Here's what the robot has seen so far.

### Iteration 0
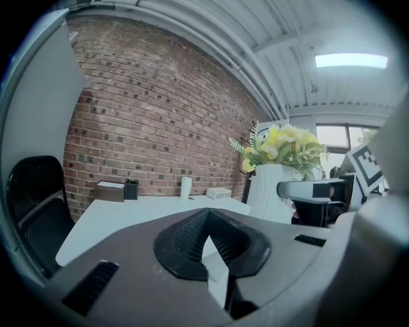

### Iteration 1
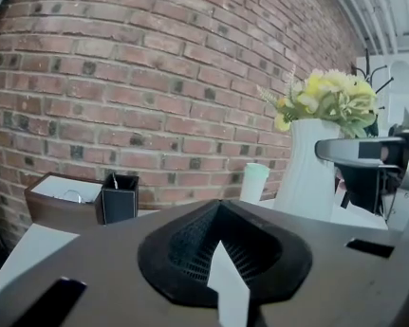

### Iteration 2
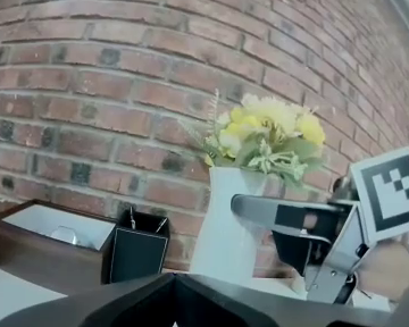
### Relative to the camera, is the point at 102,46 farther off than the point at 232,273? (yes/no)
Yes

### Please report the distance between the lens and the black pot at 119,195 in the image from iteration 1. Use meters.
~0.336 metres

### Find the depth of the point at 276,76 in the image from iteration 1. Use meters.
~0.476 metres

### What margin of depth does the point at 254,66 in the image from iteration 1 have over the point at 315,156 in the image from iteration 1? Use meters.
~0.269 metres

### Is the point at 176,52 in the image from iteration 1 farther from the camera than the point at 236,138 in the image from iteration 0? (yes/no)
No

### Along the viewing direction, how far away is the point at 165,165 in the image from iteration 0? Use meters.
~0.766 metres

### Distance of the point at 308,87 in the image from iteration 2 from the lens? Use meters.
~0.406 metres

